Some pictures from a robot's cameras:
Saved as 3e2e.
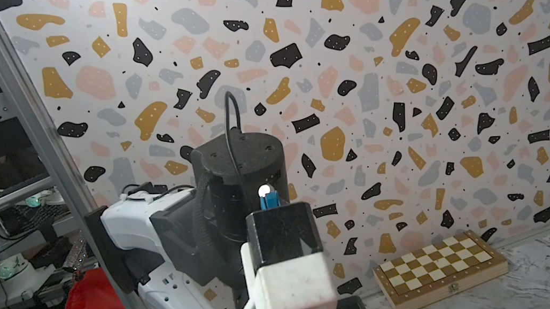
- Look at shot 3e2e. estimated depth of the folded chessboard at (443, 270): 72.5 centimetres
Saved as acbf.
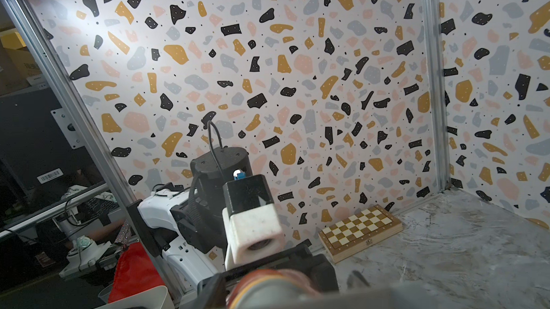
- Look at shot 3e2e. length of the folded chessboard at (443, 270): 24.5 centimetres
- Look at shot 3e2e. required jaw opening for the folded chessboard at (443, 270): 11.5 centimetres
